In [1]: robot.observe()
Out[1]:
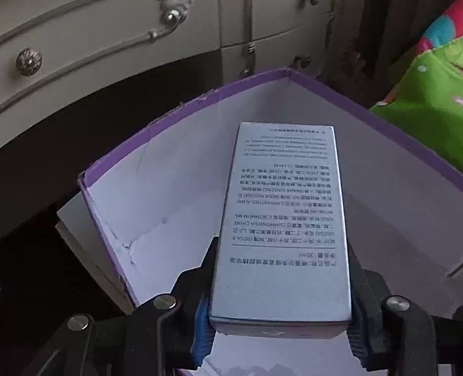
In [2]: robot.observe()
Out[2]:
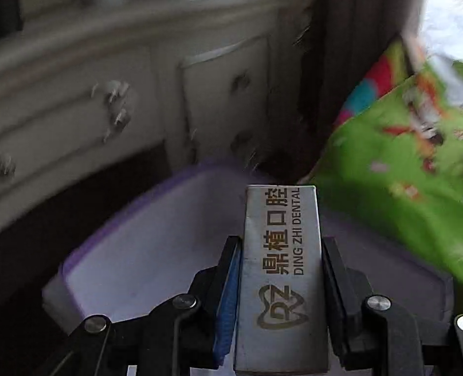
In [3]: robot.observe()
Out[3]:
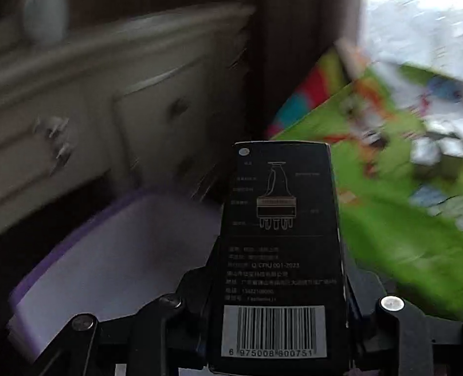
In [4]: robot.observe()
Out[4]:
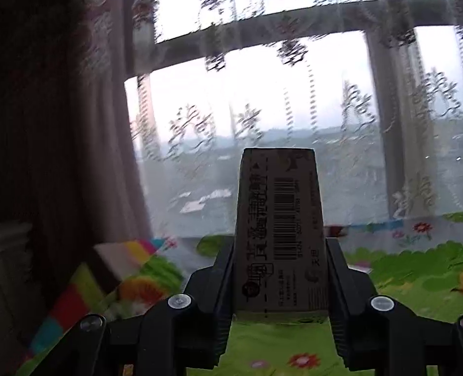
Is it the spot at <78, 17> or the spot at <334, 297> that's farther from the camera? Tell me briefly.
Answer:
The spot at <78, 17> is deeper.
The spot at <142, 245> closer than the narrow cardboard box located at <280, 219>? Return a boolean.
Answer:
false
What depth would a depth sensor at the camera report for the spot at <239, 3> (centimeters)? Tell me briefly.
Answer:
Around 64 cm.
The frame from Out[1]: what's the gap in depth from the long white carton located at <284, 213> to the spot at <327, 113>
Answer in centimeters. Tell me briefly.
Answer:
About 19 cm further away.
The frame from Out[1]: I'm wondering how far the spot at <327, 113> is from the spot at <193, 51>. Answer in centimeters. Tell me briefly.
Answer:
It comes to 18 cm.
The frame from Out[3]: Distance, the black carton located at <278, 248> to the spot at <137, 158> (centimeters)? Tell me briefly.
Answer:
Looks like 41 cm.
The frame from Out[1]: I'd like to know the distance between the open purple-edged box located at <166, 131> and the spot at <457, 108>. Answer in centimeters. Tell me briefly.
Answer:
It comes to 28 cm.
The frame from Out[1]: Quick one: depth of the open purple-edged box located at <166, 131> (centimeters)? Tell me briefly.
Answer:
The open purple-edged box located at <166, 131> sits about 27 cm away.
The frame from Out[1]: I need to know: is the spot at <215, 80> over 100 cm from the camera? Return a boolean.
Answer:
false
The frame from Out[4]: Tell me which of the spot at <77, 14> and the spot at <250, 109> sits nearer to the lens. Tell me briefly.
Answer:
The spot at <77, 14>.
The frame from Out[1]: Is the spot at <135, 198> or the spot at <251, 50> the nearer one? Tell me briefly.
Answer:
The closer one is the spot at <135, 198>.
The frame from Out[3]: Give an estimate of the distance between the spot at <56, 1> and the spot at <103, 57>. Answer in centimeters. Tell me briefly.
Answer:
The distance is about 13 cm.
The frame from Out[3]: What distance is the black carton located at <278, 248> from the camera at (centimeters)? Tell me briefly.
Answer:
Maybe 9 cm.
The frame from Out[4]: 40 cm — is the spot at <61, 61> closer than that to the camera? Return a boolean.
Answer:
false
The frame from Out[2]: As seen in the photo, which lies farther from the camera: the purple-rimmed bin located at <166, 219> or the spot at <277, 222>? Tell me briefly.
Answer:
That would be the purple-rimmed bin located at <166, 219>.
